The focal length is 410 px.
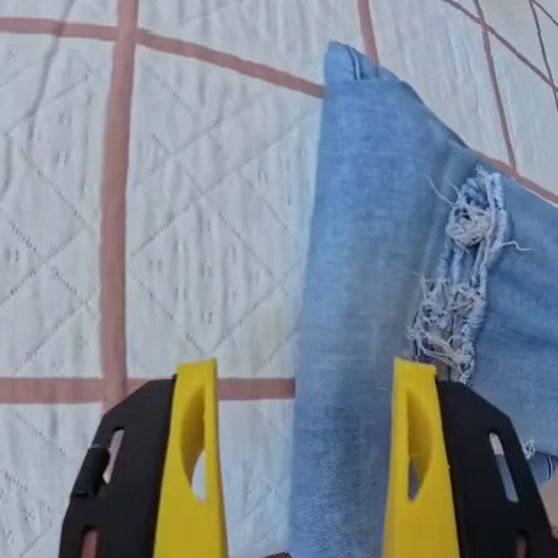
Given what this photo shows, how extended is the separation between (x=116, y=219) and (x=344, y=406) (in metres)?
0.178

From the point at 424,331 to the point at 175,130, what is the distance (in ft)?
0.706

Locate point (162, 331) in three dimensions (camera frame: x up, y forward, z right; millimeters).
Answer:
(-29, 231, -68)

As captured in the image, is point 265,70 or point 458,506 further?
point 265,70

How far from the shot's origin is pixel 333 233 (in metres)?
0.254

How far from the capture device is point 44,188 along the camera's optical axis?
0.209m

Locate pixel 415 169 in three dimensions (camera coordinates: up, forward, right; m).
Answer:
(0.076, 0.263, 0.090)

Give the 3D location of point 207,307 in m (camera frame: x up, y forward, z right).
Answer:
(-0.016, 0.246, -0.044)

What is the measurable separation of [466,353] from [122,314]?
24.1 cm

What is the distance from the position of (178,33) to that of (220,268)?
17.2 cm

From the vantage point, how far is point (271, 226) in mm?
274

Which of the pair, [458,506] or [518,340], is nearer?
[458,506]

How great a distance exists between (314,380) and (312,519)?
0.091m

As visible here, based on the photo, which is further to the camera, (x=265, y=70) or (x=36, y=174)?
(x=265, y=70)

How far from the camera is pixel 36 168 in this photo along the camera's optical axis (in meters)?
0.209

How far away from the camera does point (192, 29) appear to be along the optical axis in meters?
0.267

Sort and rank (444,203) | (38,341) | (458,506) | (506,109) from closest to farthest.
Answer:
(458,506) → (38,341) → (444,203) → (506,109)

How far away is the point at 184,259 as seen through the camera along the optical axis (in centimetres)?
24.3

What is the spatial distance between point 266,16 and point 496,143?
0.974 ft

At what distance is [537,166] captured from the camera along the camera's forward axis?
1.586 feet

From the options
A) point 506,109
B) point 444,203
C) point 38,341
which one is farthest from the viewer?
point 506,109

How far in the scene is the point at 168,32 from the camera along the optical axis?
0.846 ft

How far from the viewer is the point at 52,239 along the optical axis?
0.208 meters
